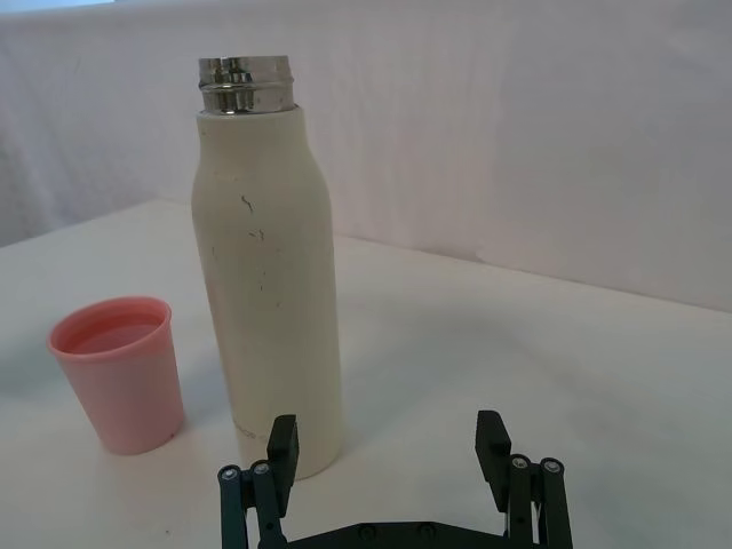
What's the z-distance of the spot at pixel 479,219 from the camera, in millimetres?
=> I'd estimate 507 mm.
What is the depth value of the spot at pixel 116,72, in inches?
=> Depth: 27 in.
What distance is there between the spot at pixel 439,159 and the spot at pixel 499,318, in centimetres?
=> Estimated: 19 cm.
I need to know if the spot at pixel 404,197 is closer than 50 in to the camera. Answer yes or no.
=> yes
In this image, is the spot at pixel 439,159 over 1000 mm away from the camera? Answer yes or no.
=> no
